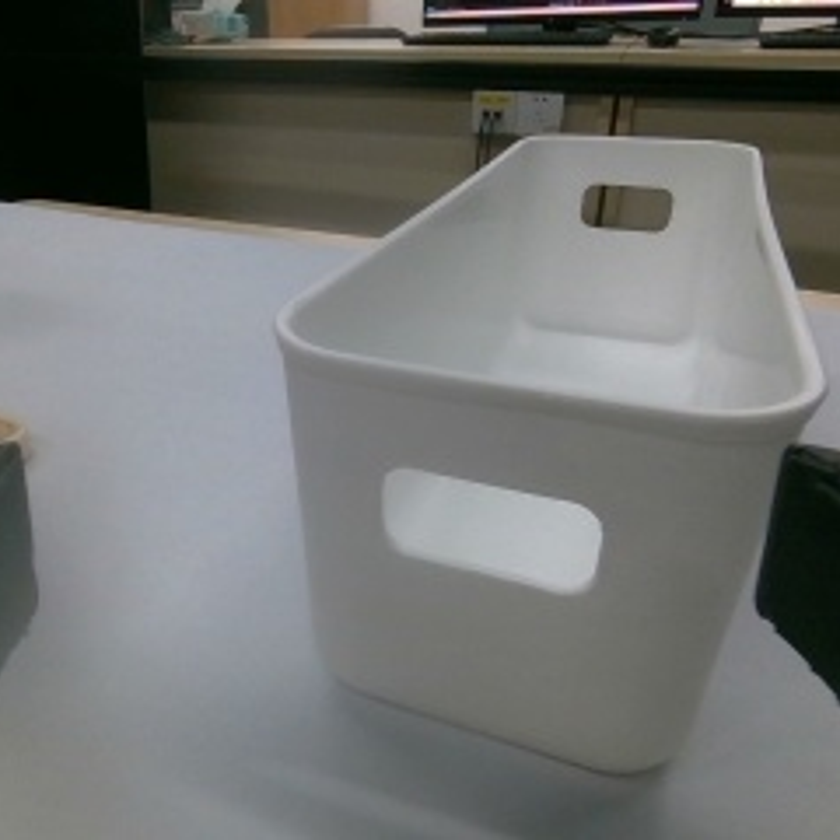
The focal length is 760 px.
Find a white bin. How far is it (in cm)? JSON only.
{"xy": [610, 456], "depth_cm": 12.3}
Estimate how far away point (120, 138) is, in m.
1.441
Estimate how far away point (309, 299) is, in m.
0.162
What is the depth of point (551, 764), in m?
0.171
